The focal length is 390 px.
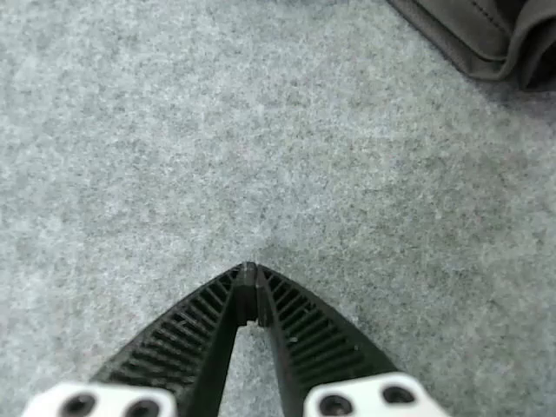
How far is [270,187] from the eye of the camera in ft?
0.451

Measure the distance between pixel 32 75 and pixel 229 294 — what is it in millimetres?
114

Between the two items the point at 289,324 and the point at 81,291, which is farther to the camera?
the point at 81,291

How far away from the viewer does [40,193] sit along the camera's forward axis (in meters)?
0.145

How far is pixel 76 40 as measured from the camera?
0.149m

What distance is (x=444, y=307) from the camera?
0.424 ft

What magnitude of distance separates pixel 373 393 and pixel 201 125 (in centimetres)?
10.3

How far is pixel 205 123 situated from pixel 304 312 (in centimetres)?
7.6

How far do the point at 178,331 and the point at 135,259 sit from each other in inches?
2.02

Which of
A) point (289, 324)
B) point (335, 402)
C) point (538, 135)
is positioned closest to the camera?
point (335, 402)

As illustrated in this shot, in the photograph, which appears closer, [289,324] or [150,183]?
[289,324]

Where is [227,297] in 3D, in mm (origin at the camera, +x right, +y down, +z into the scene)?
(-11, 26, 108)

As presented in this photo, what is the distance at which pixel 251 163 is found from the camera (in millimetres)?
139

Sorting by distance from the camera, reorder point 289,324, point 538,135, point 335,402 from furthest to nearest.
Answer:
1. point 538,135
2. point 289,324
3. point 335,402

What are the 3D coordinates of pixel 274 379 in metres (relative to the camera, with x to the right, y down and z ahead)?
(0.002, 0.058, 0.131)

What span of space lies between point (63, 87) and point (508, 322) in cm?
17.5

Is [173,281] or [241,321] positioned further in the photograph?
[173,281]

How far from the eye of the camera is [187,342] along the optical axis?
3.63 inches

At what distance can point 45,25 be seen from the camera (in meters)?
0.151

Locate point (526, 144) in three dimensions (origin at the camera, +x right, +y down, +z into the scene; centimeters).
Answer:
(8.5, -2.0, 13.2)

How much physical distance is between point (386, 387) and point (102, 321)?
102 millimetres

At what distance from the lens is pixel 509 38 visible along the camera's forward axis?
13.0 cm

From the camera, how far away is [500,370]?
0.126 m
